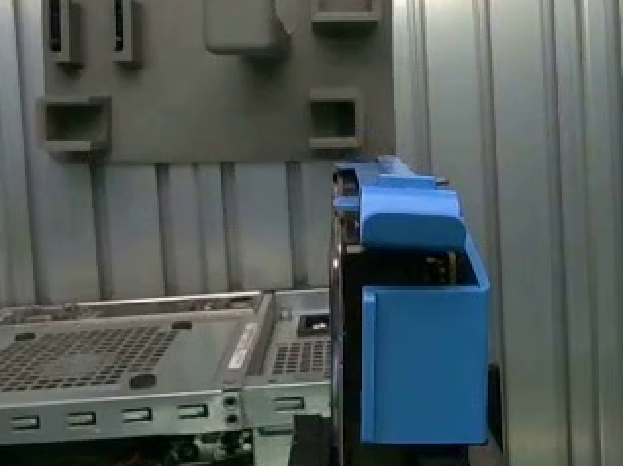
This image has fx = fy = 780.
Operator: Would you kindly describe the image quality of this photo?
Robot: The photo is a little soft and low in resolution, with fairly dim, even lighting.
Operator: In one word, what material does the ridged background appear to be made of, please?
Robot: Metal
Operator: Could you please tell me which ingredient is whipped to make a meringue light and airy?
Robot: Egg whites
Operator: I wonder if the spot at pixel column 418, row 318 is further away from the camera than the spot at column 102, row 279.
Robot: no
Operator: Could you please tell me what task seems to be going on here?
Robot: Someone or something seems to be working on computer hardware, perhaps taking it apart or putting it together.
